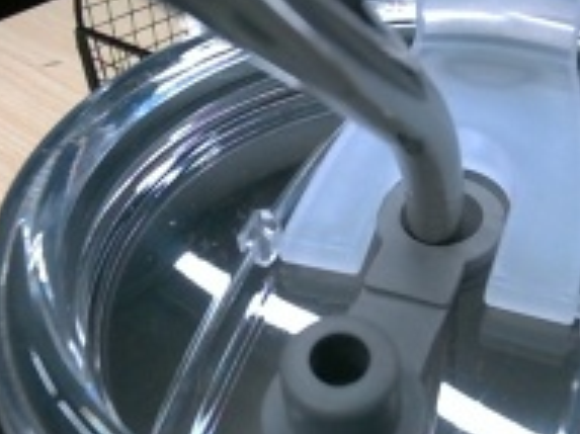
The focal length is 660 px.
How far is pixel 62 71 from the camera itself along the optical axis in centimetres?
53.8

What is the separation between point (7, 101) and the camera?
509 mm

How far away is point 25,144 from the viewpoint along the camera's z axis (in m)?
0.463

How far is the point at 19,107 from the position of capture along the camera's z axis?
500mm

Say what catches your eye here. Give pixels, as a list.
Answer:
- bent metal straw [317, 16]
- clear plastic lid [469, 335]
